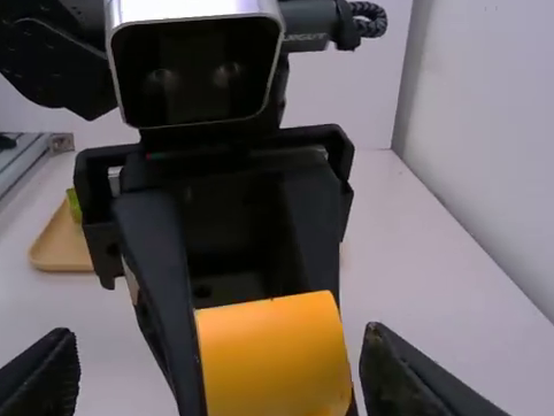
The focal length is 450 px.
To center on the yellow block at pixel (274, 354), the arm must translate right.
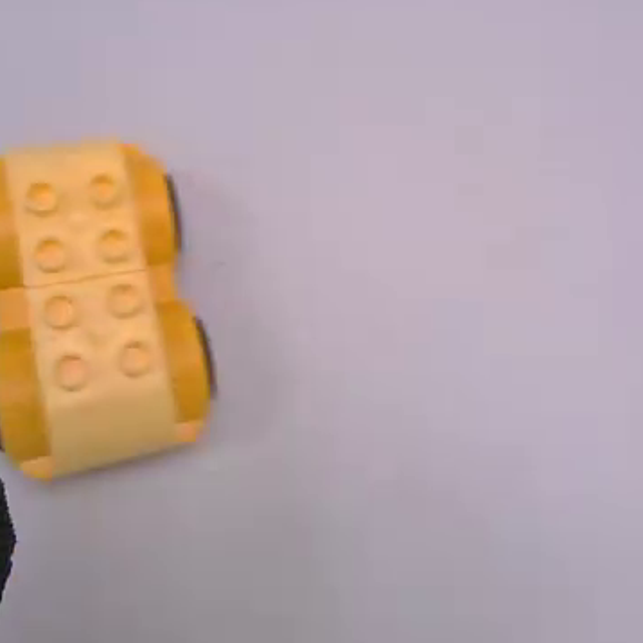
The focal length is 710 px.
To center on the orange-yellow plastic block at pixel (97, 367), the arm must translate left.
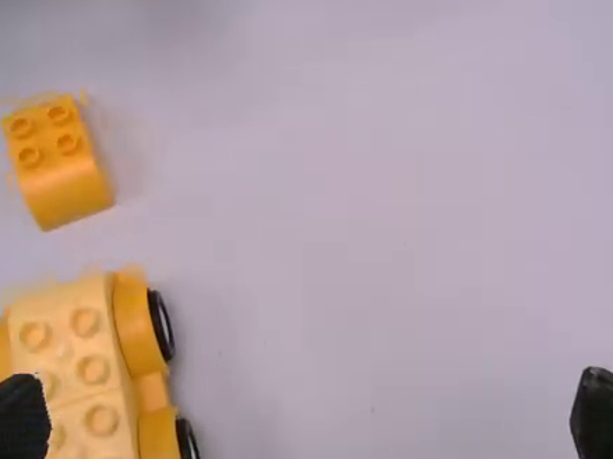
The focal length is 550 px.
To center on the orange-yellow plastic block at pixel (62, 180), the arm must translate left.
